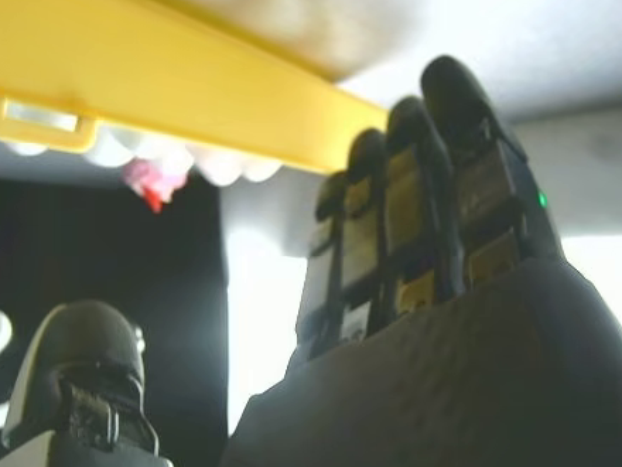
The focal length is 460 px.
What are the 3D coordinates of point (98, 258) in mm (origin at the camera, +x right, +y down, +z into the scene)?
(-360, 43, 805)

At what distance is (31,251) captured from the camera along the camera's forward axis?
0.793 m

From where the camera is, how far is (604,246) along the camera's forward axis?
1.117ft

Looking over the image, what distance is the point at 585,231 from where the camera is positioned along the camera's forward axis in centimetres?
34.9

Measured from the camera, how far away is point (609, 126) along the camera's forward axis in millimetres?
335

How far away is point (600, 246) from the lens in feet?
1.122

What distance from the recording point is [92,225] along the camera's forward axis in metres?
0.813

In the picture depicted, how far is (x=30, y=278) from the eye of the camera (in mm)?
786

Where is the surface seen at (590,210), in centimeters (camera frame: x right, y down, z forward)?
(21.2, -1.8, 34.7)

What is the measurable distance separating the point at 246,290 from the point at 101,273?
0.328 metres

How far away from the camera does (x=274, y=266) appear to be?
0.590m

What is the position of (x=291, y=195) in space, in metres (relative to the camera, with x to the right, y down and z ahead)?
(-0.023, -0.045, 0.568)

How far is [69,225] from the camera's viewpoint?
807 millimetres
